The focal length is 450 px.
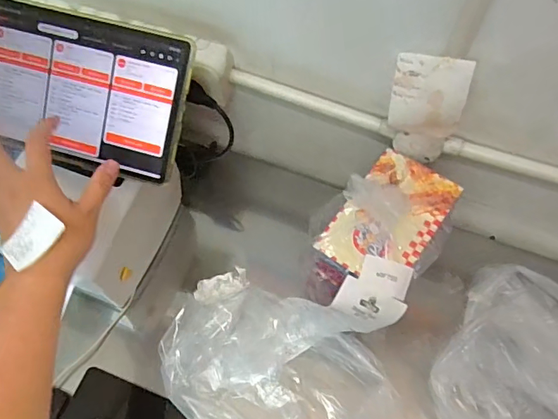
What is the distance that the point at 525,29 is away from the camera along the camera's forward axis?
454 millimetres

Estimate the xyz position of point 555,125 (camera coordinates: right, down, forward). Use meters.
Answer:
(0.309, -0.092, 0.530)

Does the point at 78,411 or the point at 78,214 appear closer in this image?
the point at 78,214

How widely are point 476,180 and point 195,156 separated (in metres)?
0.447

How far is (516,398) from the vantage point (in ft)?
1.918

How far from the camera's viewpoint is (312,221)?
638mm

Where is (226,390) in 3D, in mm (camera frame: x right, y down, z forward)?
(-73, 250, 605)

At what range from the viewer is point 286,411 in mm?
585

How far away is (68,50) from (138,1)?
14.4 centimetres

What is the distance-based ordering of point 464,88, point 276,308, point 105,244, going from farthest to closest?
point 276,308, point 105,244, point 464,88

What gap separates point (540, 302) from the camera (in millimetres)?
657

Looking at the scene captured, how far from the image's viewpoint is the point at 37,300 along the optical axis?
0.388 metres

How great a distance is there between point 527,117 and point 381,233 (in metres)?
0.204

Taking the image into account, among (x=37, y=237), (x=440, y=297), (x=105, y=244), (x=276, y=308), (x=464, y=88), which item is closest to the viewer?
(x=37, y=237)

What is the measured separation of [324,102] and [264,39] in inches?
4.42

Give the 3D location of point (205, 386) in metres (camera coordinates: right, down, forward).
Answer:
(-0.101, 0.245, 0.606)

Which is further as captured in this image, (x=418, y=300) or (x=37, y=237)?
(x=418, y=300)

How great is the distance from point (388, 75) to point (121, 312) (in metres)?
0.489

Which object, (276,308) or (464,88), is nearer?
(464,88)

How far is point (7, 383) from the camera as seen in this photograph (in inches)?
13.53

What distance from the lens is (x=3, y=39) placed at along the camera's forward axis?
0.533 metres

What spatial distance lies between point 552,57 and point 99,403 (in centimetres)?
82.2

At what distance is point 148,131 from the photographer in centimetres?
52.7
